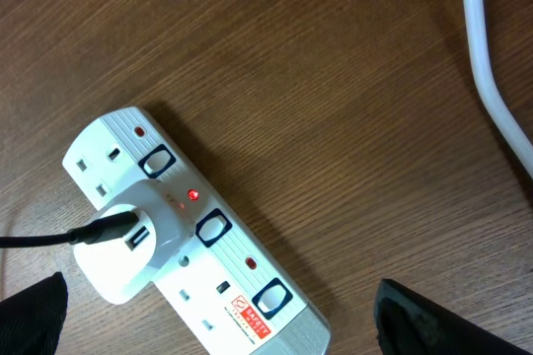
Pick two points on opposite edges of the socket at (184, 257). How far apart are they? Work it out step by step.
True size ≈ 6.8 cm
Edge pixels: (154, 283), (236, 215)
Size in pixels = √((236 - 154)² + (283 - 215)²) = 107 px
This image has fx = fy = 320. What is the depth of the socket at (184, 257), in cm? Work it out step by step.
Distance from the camera = focal length × true size / size in pixels = 320 × 6.8 / 107 = 20.3 cm
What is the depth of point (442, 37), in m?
0.18
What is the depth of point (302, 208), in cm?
20.3
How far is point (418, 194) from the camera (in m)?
0.19
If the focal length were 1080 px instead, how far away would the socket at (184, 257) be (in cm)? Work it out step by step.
Distance from the camera = focal length × true size / size in pixels = 1080 × 6.8 / 107 = 68.6 cm
